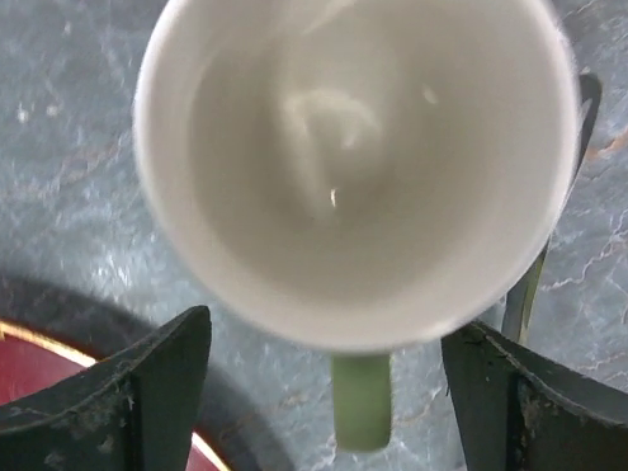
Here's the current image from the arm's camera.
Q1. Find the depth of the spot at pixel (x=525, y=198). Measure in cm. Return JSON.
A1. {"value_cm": 9.3}

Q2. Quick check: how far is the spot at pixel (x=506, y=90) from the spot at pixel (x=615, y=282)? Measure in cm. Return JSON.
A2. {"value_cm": 14.5}

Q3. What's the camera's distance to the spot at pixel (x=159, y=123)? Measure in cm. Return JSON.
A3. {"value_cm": 8.9}

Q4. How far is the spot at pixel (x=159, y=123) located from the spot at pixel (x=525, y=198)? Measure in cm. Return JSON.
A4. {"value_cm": 6.9}

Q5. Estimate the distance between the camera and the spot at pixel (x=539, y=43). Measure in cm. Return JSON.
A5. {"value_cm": 9.2}

